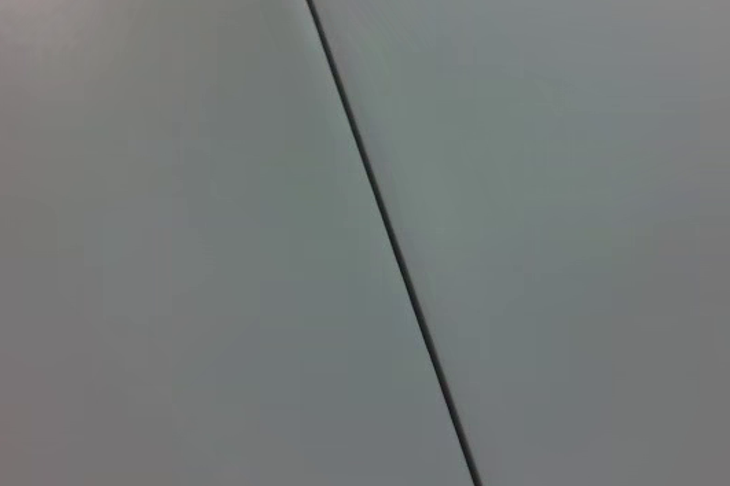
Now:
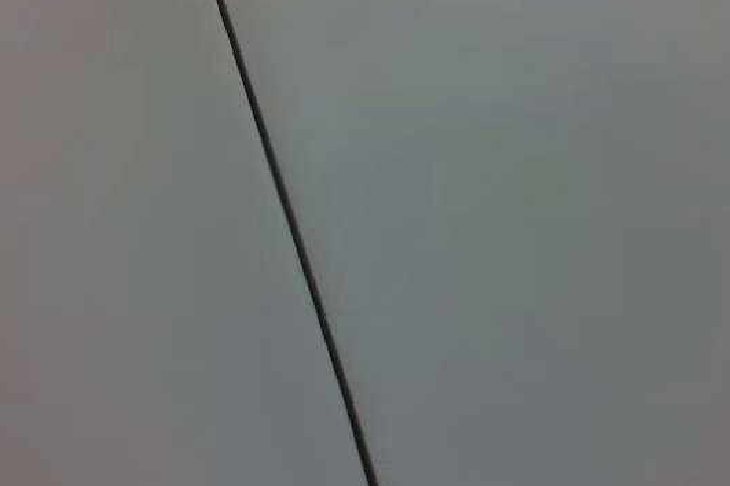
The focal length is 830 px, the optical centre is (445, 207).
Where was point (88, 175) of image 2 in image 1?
[255, 321]
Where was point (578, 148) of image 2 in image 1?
[703, 289]
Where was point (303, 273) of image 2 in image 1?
[446, 412]
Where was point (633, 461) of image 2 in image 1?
out of view
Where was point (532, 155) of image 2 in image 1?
[659, 296]
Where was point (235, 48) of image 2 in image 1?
[379, 201]
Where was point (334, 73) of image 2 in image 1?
[468, 221]
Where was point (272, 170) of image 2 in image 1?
[415, 313]
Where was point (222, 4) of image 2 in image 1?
[366, 162]
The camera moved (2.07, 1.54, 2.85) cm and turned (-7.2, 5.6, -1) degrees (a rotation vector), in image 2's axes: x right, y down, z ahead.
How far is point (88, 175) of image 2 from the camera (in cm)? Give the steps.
Match in image 1: (255, 321)
Lens distortion: small
Without the rotation = (255, 321) rotated by (7.2, -5.6, 1) degrees = (168, 214)
Disparity in x = 168 - 88 = 80 px
Pixels from centre = 168 - 445 = -277 px
Depth = (focal length · move right - pixels from centre · move ahead) / disparity = (830 · 2.07 - (-277) · 2.85) / 80 = (1718.1 - (-789.45)) / 80 = 2507.55 / 80 = 31.3 cm
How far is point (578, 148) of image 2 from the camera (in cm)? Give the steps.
Match in image 1: (703, 289)
Lens distortion: small
Without the rotation = (703, 289) rotated by (7.2, -5.6, 1) degrees = (615, 187)
Disparity in y = 187 - 148 = 39 px
Pixels from centre = 187 - 207 = -20 px
Depth = (focal length · move down - pixels from centre · move ahead) / disparity = (830 · 1.54 - (-20) · 2.85) / 39 = (1278.2 - (-57)) / 39 = 1335.2 / 39 = 34.2 cm
